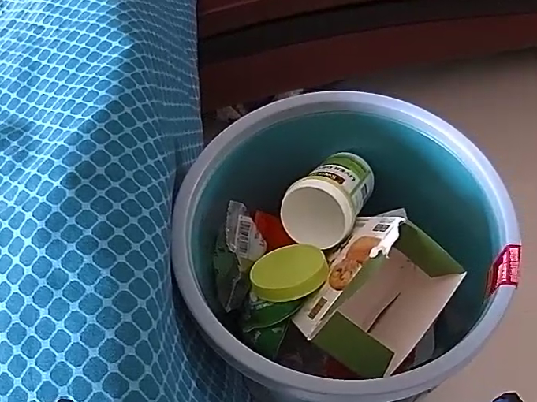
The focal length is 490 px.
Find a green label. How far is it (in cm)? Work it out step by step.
Pixel: (327, 205)
Edge pixels: (294, 182), (358, 215)
Apparent size = sqrt((358 - 294)^2 + (215 - 182)^2) = 72 px
Actual size ≈ 5.1 cm
Distance from the camera = focal length * actual size / apparent size = 490 * 5.1 / 72 = 34.7 cm
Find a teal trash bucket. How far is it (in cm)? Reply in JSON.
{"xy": [461, 359], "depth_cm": 26.2}
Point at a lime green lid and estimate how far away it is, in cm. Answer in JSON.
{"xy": [289, 273], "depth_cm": 33.4}
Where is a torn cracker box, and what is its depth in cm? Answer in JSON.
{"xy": [386, 295], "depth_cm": 31.3}
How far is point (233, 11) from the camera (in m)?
0.61
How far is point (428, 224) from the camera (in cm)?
40.7
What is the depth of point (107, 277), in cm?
22.4
